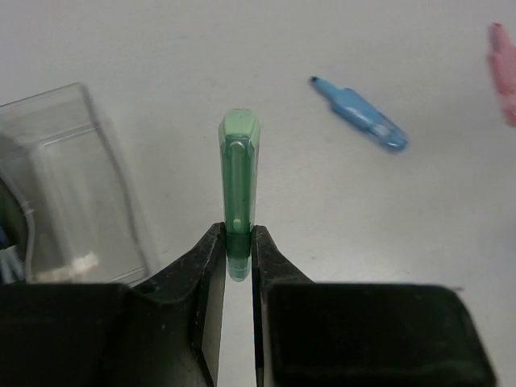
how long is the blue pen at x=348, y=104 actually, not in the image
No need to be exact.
12 cm

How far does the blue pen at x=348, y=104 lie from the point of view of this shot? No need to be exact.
31 cm

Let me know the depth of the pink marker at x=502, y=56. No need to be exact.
34 cm

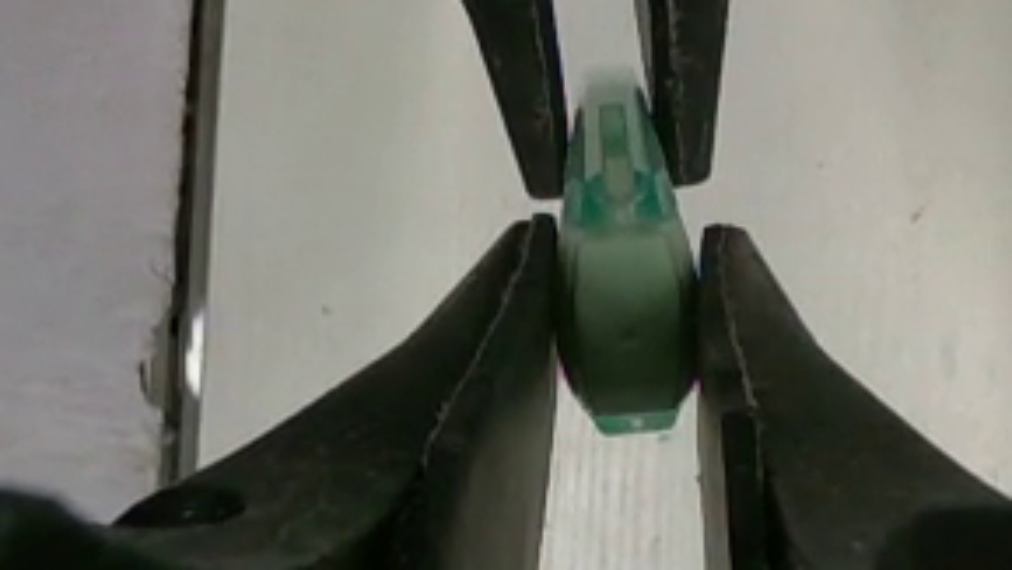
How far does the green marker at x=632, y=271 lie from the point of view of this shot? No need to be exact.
13 cm

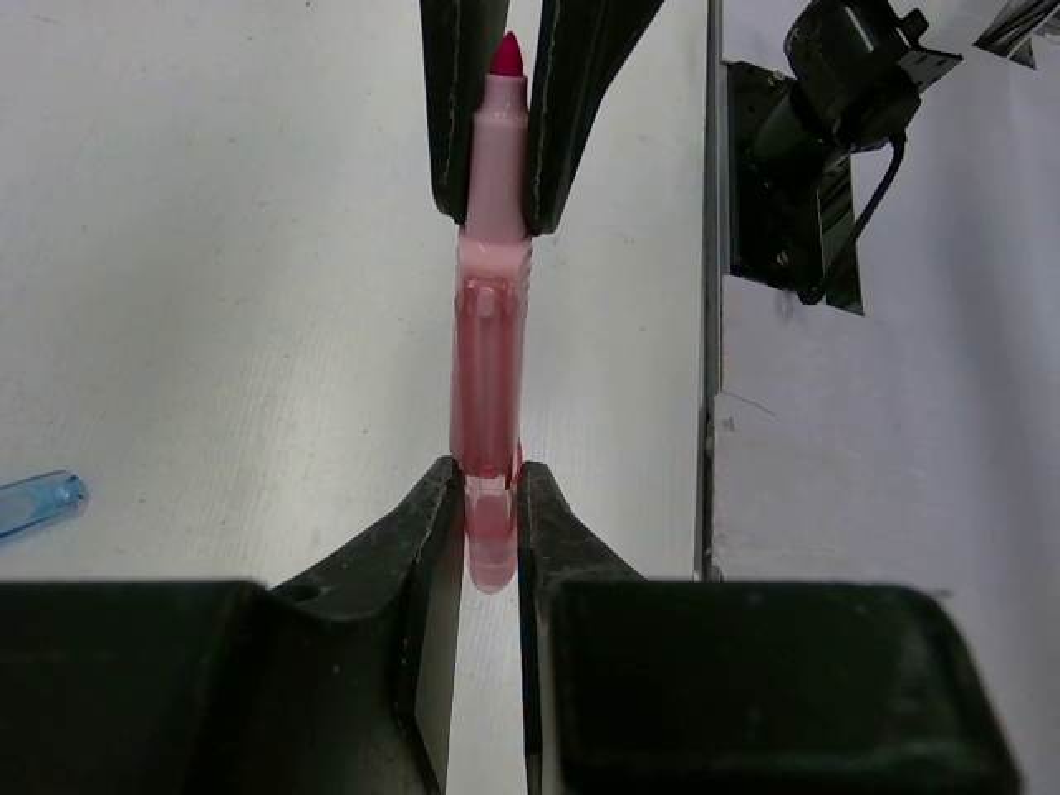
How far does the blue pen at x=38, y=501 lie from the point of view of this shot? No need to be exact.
29 cm

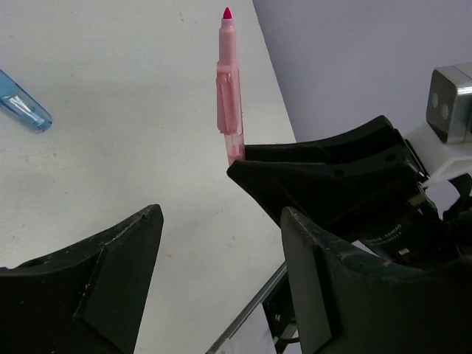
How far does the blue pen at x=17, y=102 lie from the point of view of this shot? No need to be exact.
26 cm

